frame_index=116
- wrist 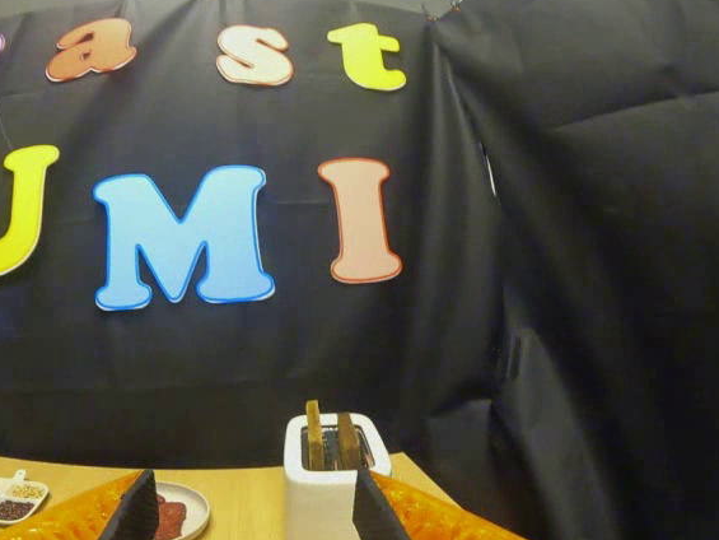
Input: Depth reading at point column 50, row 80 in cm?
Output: About 68.8 centimeters
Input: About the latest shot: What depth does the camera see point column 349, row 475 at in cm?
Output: About 38.8 centimeters
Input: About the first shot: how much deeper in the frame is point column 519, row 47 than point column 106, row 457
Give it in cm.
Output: About 15.5 centimeters
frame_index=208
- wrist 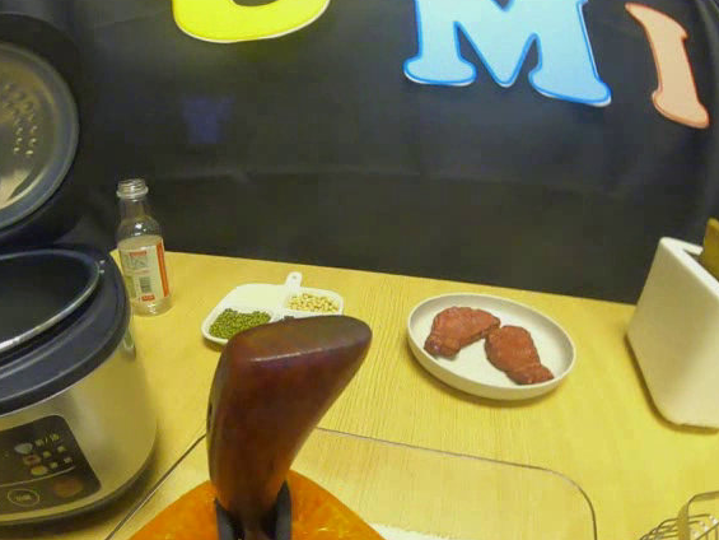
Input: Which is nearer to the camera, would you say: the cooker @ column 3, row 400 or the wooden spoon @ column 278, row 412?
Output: The wooden spoon
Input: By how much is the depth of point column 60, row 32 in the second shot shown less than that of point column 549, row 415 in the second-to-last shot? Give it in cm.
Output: 58.1 centimeters
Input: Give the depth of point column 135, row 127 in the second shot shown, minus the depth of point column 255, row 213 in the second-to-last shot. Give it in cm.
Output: -18.6 centimeters
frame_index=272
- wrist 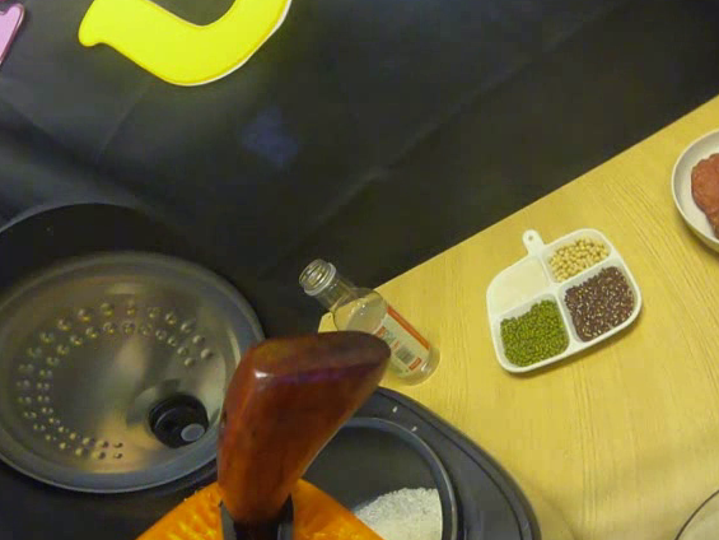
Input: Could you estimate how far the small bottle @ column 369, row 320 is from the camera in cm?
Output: About 42.7 centimeters
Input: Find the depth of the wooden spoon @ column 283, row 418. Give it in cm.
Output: About 7.6 centimeters
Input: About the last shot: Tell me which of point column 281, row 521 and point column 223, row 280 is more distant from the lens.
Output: Point column 223, row 280
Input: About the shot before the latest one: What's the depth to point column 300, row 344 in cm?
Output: About 7.9 centimeters
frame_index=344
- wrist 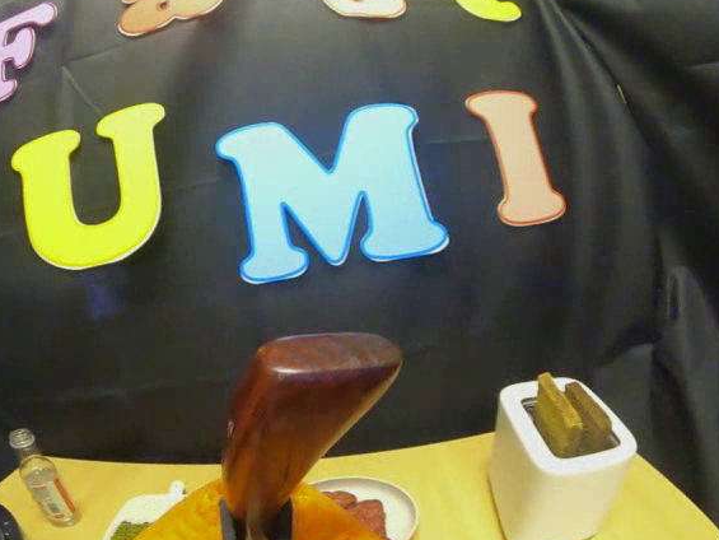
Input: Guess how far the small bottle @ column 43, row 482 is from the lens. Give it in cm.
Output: About 37.2 centimeters
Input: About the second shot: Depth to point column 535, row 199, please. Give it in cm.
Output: About 68.6 centimeters
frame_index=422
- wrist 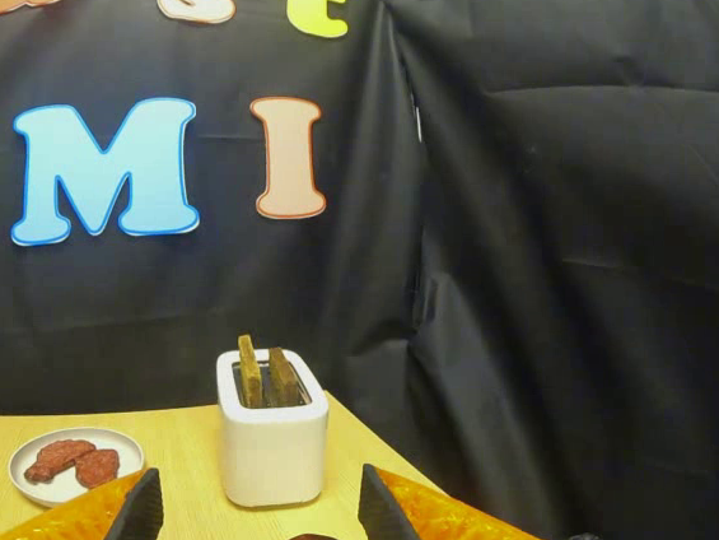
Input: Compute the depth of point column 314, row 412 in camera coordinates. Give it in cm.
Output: About 42.4 centimeters
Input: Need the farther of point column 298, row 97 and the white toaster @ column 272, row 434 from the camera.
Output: Point column 298, row 97
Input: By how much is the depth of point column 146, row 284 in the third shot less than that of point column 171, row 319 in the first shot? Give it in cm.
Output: 55.0 centimeters
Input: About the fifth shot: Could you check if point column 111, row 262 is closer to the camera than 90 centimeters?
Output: Yes
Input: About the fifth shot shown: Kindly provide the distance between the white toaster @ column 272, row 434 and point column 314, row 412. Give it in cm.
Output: About 5.5 centimeters
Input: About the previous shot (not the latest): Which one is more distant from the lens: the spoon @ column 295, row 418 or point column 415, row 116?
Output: Point column 415, row 116
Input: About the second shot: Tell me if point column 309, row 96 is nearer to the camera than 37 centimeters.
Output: No
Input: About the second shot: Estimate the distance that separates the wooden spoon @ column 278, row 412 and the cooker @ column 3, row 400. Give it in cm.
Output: About 14.7 centimeters
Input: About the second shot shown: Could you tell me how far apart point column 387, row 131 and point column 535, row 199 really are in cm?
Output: About 29.2 centimeters
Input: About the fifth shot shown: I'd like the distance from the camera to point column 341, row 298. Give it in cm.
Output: About 99.1 centimeters
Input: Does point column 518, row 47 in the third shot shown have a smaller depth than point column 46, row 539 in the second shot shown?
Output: No
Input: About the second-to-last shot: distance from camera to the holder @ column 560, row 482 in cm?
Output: About 32.6 centimeters
